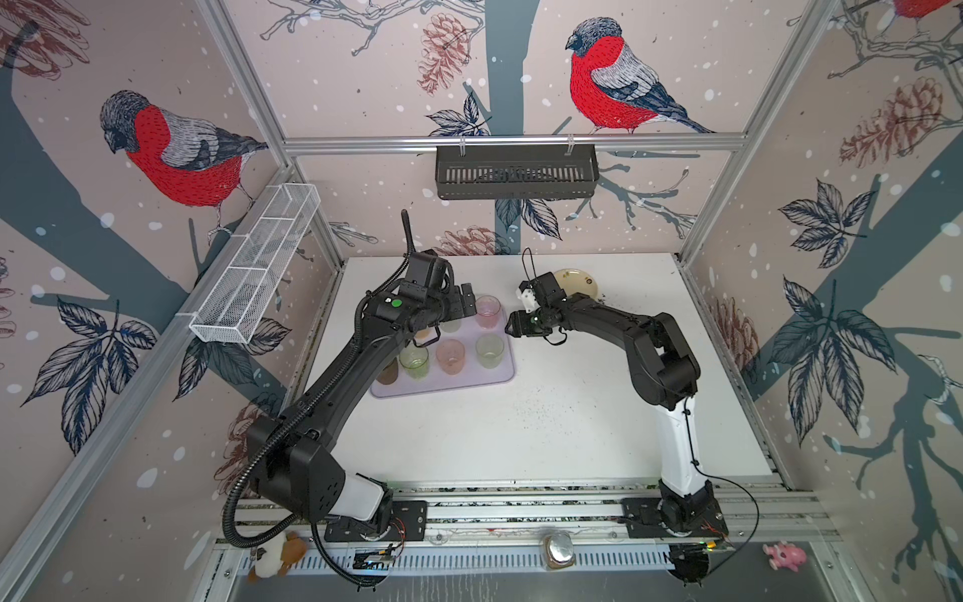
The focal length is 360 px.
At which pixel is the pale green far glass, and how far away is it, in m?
(490, 348), 0.992 m
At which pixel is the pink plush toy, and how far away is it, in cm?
(788, 555), 68.2 cm
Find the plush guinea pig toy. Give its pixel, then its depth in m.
(275, 558), 0.685 m
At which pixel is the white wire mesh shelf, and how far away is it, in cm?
(229, 312), 70.6 cm
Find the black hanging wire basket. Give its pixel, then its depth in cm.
(492, 172), 107.4 cm
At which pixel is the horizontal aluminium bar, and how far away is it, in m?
(292, 144), 0.936 m
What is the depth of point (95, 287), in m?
0.526
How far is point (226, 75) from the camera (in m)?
0.783
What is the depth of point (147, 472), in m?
0.594
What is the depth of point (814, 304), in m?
0.751
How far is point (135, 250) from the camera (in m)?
0.585
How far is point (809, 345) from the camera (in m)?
0.767
